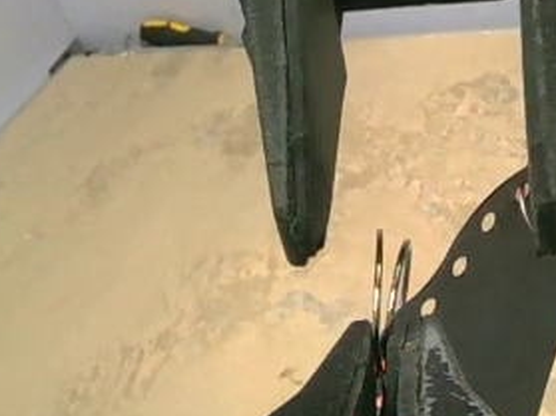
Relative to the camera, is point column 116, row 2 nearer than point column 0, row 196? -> no
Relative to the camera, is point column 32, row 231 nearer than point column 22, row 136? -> yes
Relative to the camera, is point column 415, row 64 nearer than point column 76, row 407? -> no
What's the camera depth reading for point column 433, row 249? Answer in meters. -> 0.597
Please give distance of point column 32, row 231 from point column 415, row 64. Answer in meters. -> 0.367
